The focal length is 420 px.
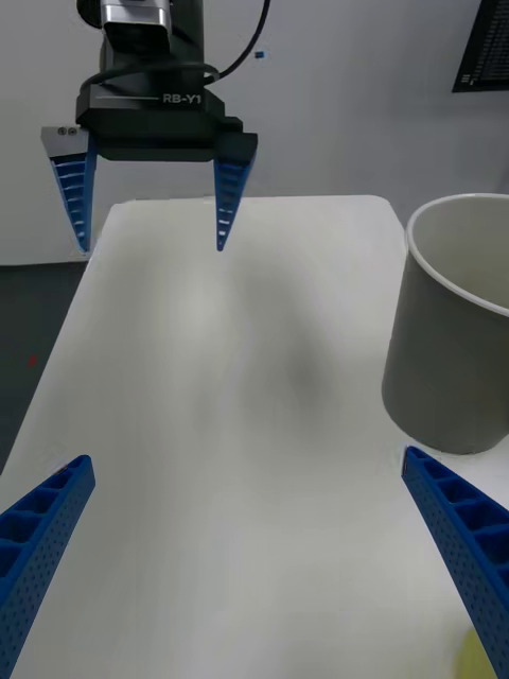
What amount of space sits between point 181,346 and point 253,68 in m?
1.30

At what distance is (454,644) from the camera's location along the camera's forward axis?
0.35 m

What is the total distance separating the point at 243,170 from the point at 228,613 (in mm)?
389

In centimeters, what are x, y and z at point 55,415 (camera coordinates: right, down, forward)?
(-24.1, 9.0, 51.5)

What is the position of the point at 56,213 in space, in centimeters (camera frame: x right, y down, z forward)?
(-82.5, -55.2, 177.1)

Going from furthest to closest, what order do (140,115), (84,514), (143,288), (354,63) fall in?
(354,63)
(143,288)
(84,514)
(140,115)

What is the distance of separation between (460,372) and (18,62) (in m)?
1.70

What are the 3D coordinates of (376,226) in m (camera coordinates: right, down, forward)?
(0.257, -0.235, 0.841)

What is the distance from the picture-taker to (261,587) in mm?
387

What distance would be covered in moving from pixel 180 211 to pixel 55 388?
0.49 metres

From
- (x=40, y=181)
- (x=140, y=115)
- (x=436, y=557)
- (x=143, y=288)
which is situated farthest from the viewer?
(x=40, y=181)

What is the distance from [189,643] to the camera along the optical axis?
356 mm

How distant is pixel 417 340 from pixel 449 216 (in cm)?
14.8

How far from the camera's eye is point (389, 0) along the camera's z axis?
4.452ft

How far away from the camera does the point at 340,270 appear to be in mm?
735

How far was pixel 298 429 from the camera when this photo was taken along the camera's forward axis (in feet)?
1.67

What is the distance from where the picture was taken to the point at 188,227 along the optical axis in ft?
2.74

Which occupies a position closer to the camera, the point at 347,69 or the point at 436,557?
the point at 436,557

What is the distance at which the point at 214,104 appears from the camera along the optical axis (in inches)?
13.25

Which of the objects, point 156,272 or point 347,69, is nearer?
point 156,272

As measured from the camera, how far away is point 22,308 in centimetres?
180.5

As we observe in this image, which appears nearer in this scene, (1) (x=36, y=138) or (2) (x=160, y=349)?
(2) (x=160, y=349)

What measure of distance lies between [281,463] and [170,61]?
0.40 meters
